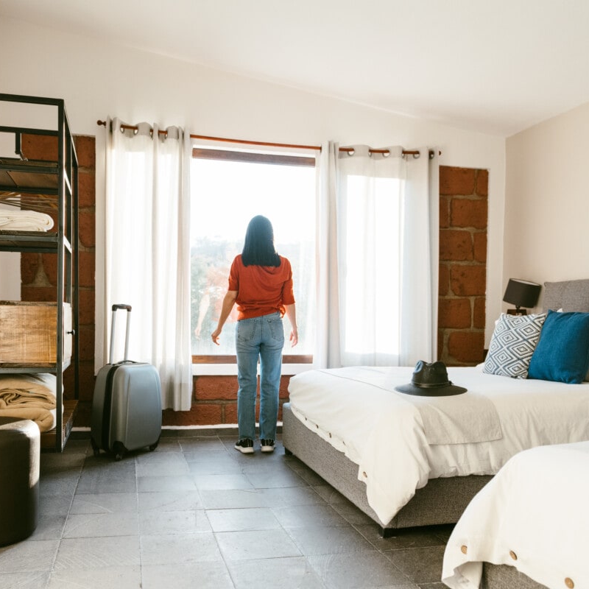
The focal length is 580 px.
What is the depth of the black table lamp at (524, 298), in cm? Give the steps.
Opposite edges: (525, 280), (516, 315)
Physical span ≈ 27.3 cm
Apparent span = √((525 − 516)² + (315 − 280)²) = 36 px
Depth = focal length × physical span / apparent span = 580 × 27.3 / 36 = 439.8 cm
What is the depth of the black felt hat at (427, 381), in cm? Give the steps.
Opposite edges: (395, 389), (467, 389)
Physical span ≈ 32.1 cm
Apparent span = 467 − 395 = 72 px
Depth = focal length × physical span / apparent span = 580 × 32.1 / 72 = 258.6 cm
